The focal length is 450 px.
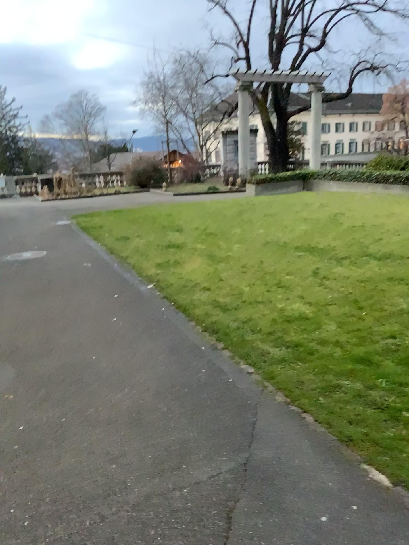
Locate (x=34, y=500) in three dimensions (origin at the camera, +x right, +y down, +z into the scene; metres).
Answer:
(-0.77, 1.07, 2.07)

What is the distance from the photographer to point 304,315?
13.5 ft

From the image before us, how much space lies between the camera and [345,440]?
2.37m

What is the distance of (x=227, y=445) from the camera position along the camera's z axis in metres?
2.40

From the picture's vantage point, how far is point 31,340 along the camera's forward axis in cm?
403

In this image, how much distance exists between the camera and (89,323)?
14.4ft

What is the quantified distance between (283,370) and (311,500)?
1256mm

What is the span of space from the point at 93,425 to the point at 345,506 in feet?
4.69

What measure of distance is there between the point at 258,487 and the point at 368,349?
1691 millimetres

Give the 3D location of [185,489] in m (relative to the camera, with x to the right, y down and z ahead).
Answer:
(-0.08, 1.02, 2.08)

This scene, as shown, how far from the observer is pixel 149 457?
7.65ft

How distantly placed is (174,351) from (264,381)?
88 cm

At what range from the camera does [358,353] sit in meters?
3.33

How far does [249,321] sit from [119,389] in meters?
1.49

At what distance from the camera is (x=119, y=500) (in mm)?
2037

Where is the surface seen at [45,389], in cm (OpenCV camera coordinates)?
(-109, 84, 310)

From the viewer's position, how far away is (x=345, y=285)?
480cm

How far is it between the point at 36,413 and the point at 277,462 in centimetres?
151
